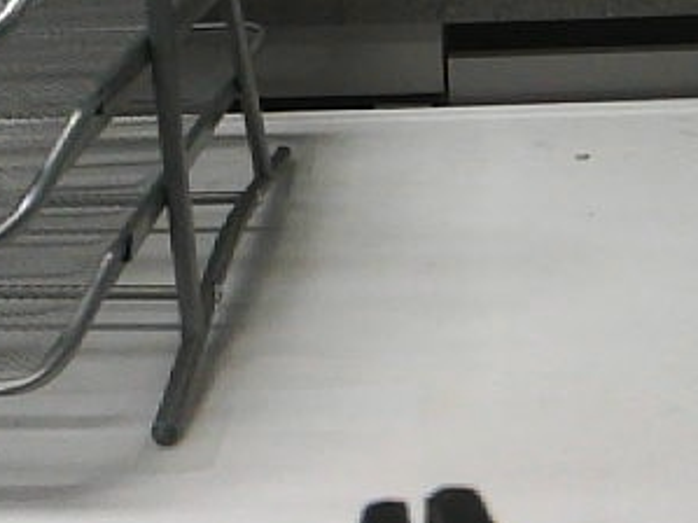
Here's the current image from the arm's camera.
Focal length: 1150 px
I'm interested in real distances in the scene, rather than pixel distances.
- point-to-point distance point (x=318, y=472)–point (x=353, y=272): 6.1 in
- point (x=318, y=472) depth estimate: 16.6 in
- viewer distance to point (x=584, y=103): 28.7 in
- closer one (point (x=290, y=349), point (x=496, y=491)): Point (x=496, y=491)
